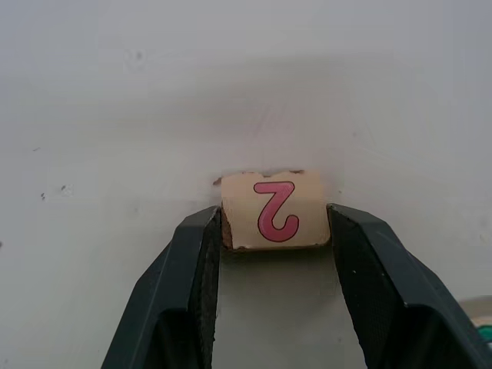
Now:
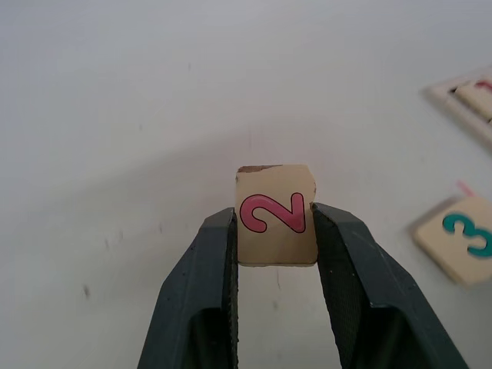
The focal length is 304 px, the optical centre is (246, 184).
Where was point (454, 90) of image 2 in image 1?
out of view
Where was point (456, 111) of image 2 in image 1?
out of view
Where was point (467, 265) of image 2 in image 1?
out of view
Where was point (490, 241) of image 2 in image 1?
out of view
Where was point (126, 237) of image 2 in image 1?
[82, 206]
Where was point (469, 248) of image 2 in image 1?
out of view
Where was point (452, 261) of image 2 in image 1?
out of view
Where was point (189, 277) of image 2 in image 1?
on the gripper
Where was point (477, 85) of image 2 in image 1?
out of view
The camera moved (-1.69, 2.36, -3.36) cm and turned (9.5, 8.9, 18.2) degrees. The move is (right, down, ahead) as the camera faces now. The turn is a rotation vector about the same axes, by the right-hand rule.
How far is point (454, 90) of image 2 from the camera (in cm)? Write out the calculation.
In image 1: out of view, so can't triangulate
Depth by eye: about 16.9 cm
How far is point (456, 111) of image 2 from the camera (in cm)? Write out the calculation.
In image 1: out of view, so can't triangulate
Depth by eye: about 16.1 cm
